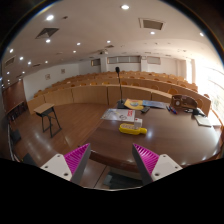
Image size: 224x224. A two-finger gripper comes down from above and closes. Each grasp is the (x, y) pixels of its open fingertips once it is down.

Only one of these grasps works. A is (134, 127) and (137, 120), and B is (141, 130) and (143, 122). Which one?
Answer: A

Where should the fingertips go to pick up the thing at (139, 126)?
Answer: [[131, 122], [144, 125]]

